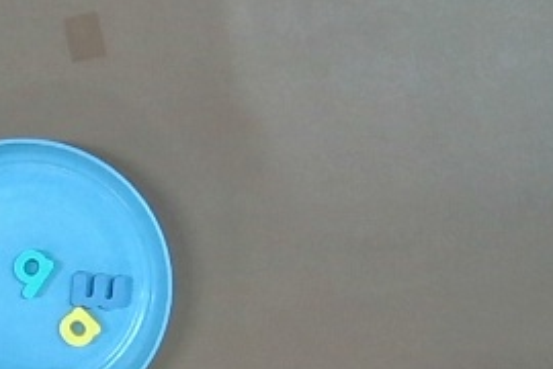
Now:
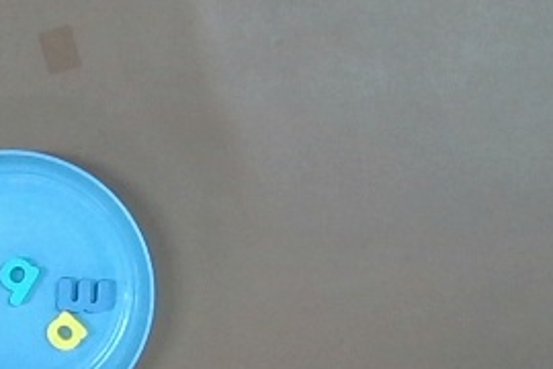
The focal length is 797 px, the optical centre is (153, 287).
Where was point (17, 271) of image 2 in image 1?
[31, 263]
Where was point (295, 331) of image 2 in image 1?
[314, 336]
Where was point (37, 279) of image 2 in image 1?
[52, 273]
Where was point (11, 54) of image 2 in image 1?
[35, 40]
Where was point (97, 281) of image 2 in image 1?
[113, 277]
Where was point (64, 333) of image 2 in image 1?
[77, 328]
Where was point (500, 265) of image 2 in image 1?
[526, 277]
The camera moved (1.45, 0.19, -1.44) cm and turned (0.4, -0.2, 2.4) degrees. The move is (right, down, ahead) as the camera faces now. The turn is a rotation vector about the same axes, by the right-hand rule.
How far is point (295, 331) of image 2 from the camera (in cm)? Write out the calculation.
Same point in image 1: (314, 336)
Lens distortion: small
Without the rotation = (314, 336) rotated by (-0.4, 0.2, -2.4) degrees = (319, 335)
Parallax in x = 319 - 295 = 24 px
Pixels from centre = 319 - 153 = 166 px
Depth = (focal length · move right - pixels from centre · move ahead) / parallax = (797 · 1.45 - 166 · (-1.44)) / 24 = (1155.65 - (-239.04)) / 24 = 1394.69 / 24 = 58.1 cm
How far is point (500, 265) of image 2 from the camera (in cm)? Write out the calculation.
Same point in image 1: (526, 277)
Lens distortion: small
Without the rotation = (526, 277) rotated by (-0.4, 0.2, -2.4) degrees = (529, 267)
Parallax in x = 529 - 500 = 29 px
Pixels from centre = 529 - 153 = 376 px
Depth = (focal length · move right - pixels from centre · move ahead) / parallax = (797 · 1.45 - 376 · (-1.44)) / 29 = (1155.65 - (-541.44)) / 29 = 1697.09 / 29 = 58.5 cm
